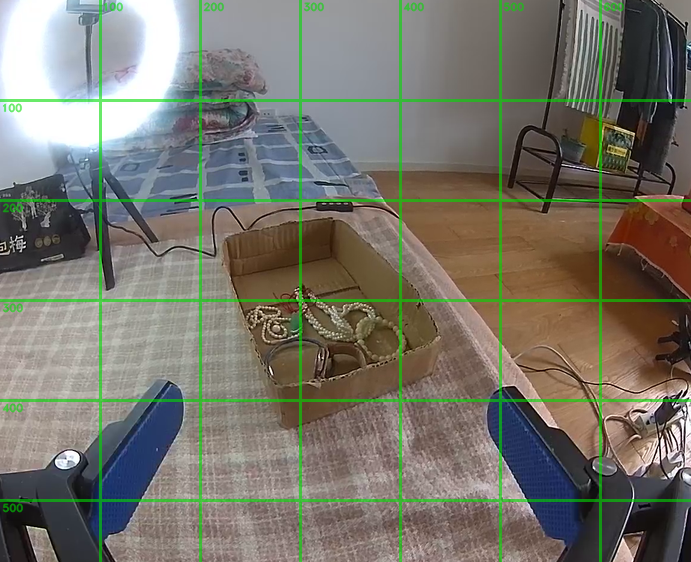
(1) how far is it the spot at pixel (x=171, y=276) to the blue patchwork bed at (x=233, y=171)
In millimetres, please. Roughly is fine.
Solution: 499
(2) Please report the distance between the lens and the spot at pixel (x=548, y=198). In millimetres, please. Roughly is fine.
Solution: 1574
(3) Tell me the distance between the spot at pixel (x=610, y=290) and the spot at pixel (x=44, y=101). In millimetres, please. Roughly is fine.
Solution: 1617
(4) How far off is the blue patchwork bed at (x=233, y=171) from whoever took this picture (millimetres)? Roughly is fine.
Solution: 898
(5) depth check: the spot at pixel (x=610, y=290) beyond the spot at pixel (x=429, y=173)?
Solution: No
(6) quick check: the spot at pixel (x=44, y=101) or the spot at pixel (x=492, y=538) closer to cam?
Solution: spot at pixel (x=492, y=538)
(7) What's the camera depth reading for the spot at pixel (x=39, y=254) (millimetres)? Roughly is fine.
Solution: 469
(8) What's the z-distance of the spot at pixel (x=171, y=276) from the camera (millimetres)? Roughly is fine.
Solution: 485
